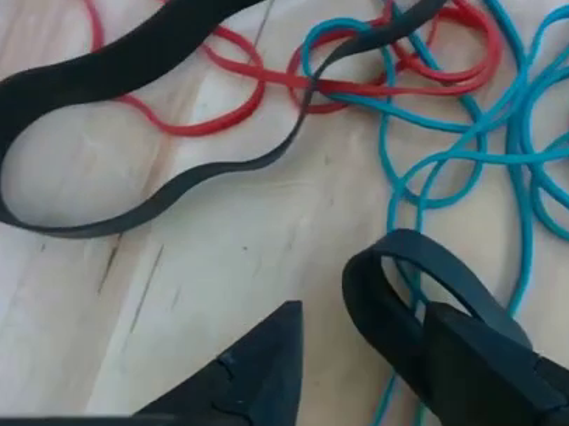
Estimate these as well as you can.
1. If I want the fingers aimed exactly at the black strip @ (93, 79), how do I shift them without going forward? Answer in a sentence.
To face the black strip @ (93, 79) head-on, the hand should translate 7.7 centimeters left and 5.5 centimeters up.
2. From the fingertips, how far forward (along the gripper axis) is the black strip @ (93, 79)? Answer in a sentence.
To be level with the black strip @ (93, 79), the gripper must still advance 4.1 centimeters.
